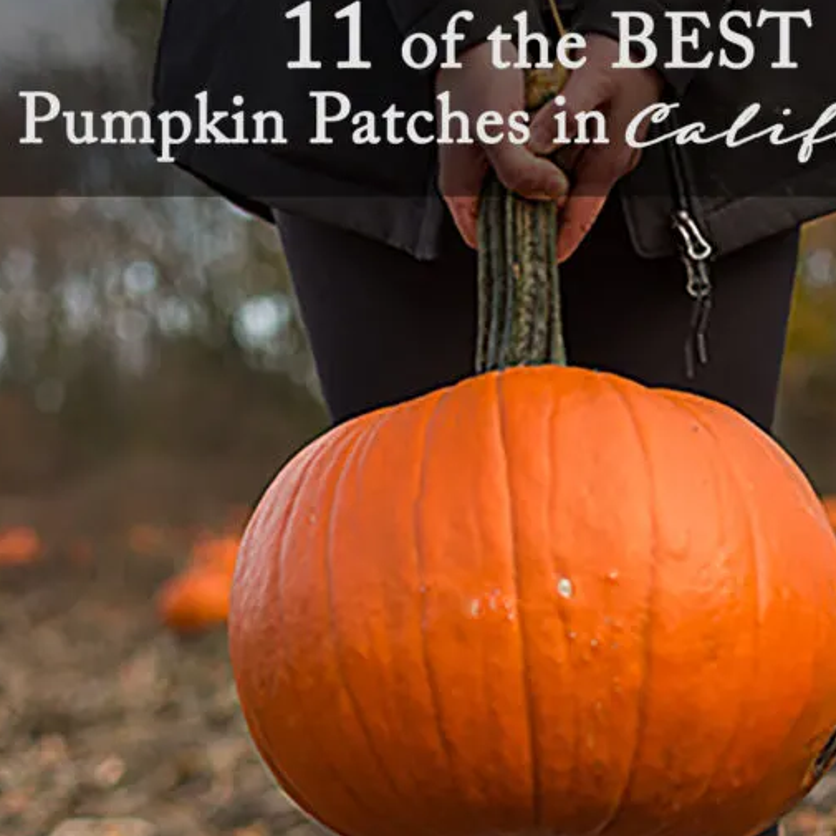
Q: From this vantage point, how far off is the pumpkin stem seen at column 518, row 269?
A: 58.7 inches
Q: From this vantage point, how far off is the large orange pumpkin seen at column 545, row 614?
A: 56.4 inches
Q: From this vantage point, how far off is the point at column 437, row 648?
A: 56.6 inches
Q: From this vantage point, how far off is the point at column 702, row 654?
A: 57.0 inches
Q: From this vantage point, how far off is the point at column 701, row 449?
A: 58.2 inches
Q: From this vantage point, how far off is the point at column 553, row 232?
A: 59.0 inches
